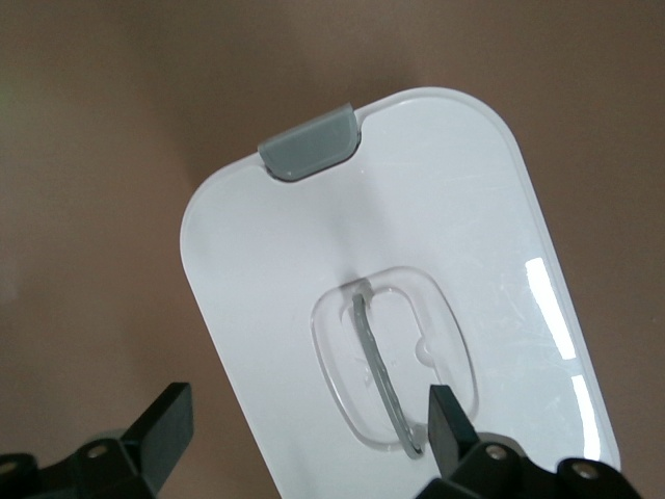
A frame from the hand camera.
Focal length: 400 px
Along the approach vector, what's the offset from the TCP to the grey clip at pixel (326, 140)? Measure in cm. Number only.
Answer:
9.7
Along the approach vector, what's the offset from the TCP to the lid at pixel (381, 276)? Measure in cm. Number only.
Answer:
10.5
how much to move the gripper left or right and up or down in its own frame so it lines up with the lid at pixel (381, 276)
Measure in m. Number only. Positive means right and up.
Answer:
[+0.040, +0.039]
